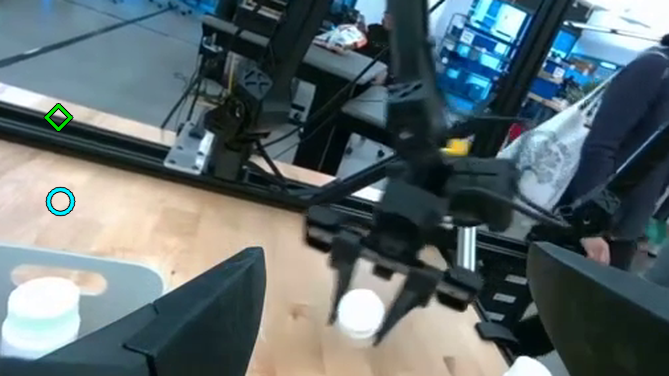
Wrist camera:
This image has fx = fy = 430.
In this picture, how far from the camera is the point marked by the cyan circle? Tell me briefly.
Around 477mm.
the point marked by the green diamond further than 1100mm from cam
No
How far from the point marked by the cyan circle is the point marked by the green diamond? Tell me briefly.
Just about 204mm.
